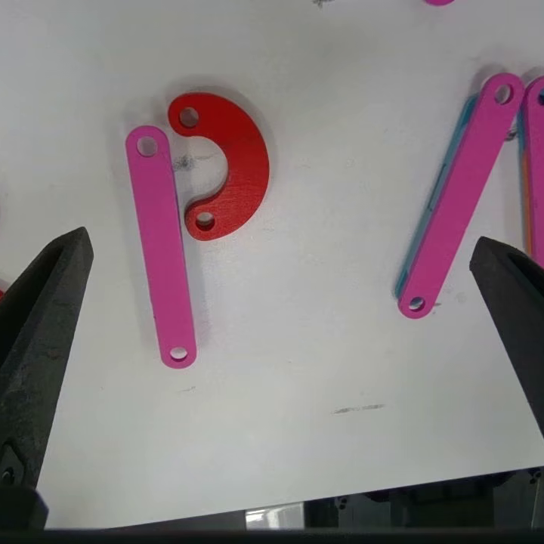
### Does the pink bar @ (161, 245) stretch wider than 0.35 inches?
Yes.

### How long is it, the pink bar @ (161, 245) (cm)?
12.9 centimeters.

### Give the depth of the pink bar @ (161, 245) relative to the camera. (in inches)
9.6 inches.

